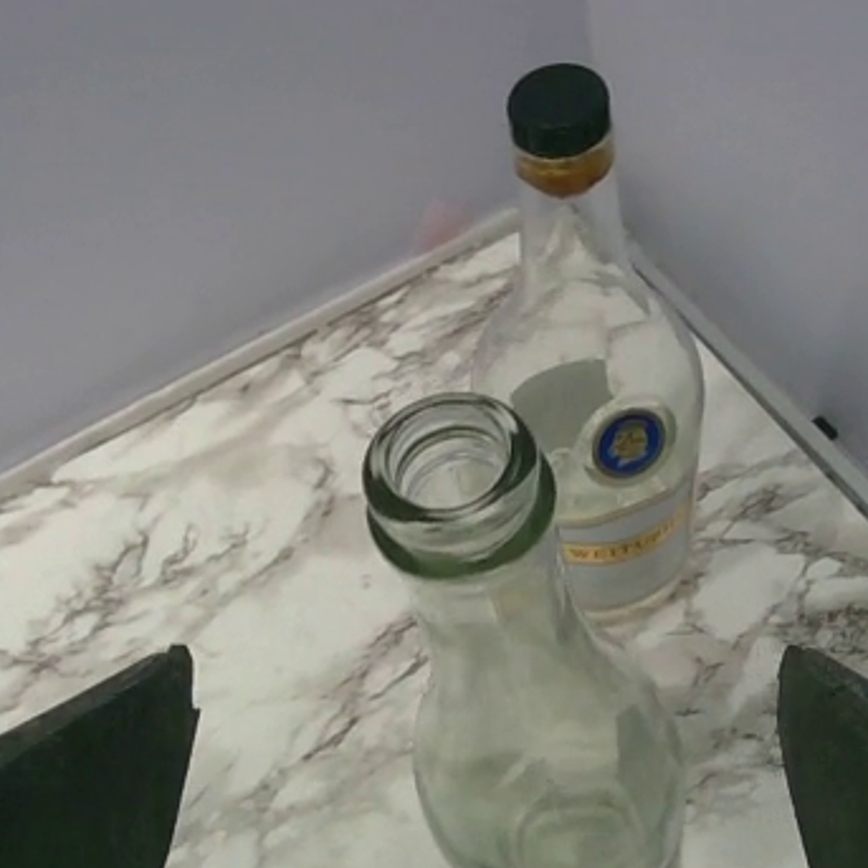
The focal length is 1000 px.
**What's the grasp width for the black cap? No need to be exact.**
I'd put it at 0.03 meters.

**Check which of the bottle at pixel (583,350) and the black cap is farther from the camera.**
It's the bottle.

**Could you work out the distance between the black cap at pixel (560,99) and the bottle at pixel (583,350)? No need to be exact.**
Roughly 0.08 meters.

